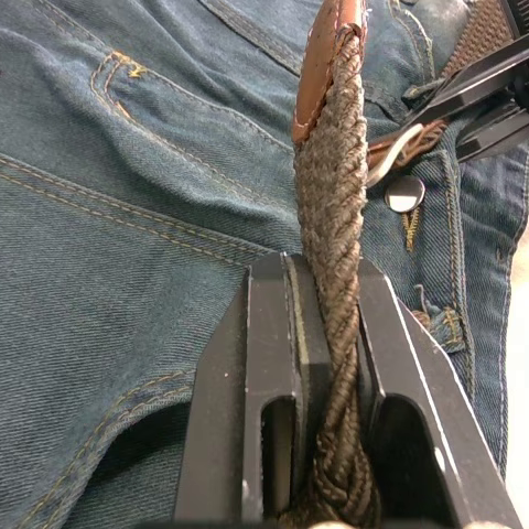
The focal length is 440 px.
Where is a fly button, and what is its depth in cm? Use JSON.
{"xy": [405, 195], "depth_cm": 20.2}
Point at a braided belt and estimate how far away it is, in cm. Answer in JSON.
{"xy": [332, 211], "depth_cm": 7.1}
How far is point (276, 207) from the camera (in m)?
0.192
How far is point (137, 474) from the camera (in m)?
0.133
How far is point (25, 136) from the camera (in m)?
0.182
